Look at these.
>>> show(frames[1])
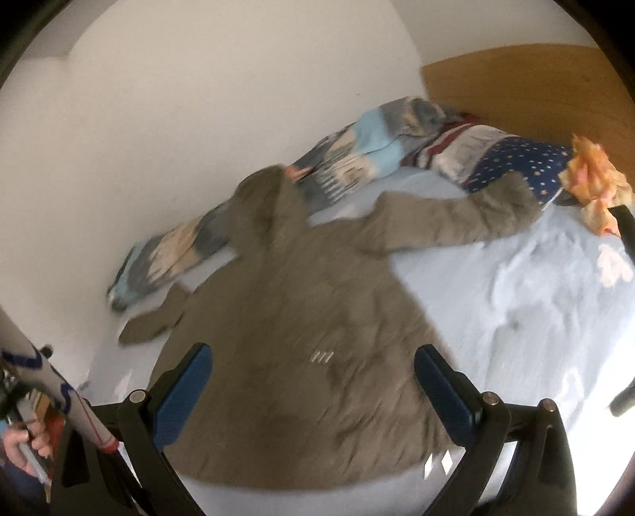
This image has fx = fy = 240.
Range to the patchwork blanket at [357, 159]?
about 769 mm
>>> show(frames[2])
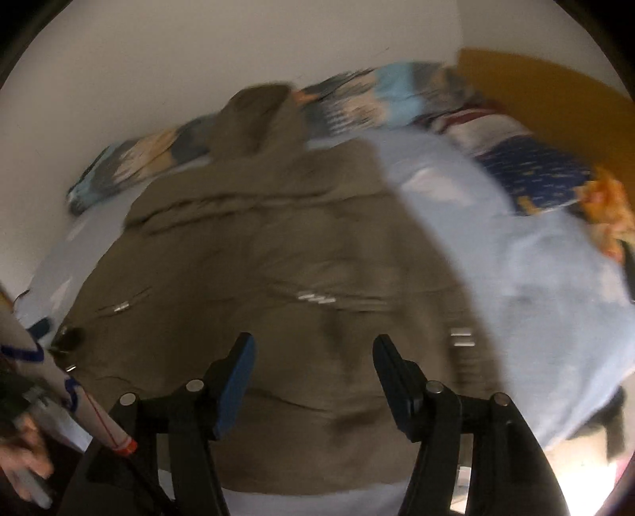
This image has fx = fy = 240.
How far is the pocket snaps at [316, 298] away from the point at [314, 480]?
about 155 mm
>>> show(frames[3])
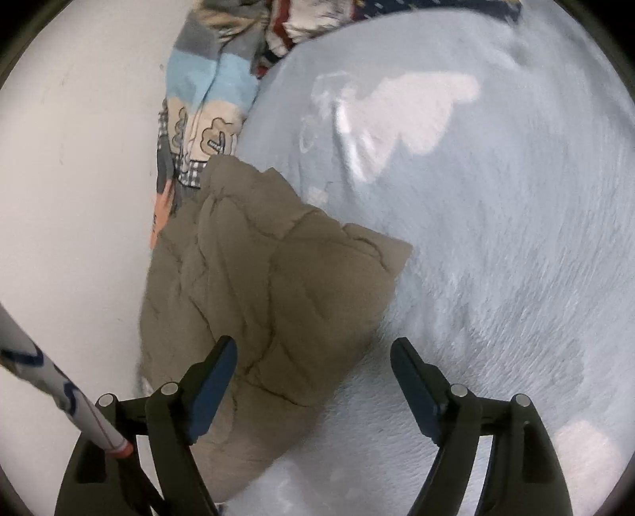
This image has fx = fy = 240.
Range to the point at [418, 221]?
about 140 mm
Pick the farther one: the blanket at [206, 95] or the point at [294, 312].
the blanket at [206, 95]
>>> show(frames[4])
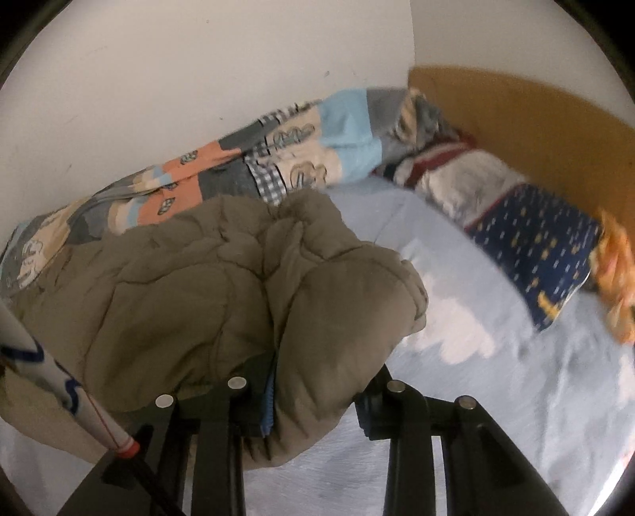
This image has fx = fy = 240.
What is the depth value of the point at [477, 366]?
about 218 mm
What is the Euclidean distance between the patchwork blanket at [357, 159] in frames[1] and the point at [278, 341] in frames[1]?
about 673 mm
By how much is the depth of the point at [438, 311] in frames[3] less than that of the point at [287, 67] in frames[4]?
576 mm
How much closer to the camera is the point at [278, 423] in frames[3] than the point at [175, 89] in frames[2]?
694 mm
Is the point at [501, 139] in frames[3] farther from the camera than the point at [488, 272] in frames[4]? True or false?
false
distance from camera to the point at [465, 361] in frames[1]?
about 245 mm
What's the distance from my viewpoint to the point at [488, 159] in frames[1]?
about 486 mm
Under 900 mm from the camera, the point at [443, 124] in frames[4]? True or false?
true
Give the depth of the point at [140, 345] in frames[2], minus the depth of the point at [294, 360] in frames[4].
118 mm
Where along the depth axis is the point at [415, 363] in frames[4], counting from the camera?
about 234 mm
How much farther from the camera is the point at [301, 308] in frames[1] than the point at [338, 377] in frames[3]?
275 mm
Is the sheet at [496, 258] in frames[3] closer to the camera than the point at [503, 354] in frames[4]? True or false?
true
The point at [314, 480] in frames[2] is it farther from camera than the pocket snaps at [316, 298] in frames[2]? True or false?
false
